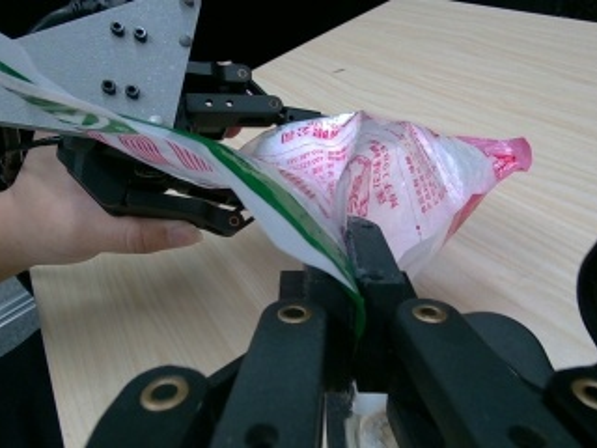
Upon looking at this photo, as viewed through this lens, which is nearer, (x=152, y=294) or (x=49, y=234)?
(x=49, y=234)

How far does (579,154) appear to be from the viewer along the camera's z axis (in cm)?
30.0

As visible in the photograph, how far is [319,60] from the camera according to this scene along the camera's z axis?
512mm

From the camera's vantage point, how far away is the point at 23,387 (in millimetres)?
340

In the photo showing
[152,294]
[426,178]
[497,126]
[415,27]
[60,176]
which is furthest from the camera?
[415,27]

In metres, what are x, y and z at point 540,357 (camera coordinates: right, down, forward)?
(0.078, 0.043, 0.129)

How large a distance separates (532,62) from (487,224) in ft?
0.761

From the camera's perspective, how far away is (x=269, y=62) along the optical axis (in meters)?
0.544

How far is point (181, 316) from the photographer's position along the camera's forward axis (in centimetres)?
28.0

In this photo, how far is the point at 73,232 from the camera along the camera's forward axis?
0.678 ft

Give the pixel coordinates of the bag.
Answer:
(385, 178)

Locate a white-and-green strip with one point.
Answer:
(217, 168)

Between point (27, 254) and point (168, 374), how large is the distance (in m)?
0.215

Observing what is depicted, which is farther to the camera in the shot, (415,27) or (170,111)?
(415,27)

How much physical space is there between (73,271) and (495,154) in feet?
1.071

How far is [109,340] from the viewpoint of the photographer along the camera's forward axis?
28.0cm

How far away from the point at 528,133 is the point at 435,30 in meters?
0.239

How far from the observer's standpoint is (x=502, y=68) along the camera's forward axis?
40.6 cm

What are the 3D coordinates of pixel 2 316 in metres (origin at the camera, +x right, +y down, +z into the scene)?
(-0.915, 0.286, 1.258)
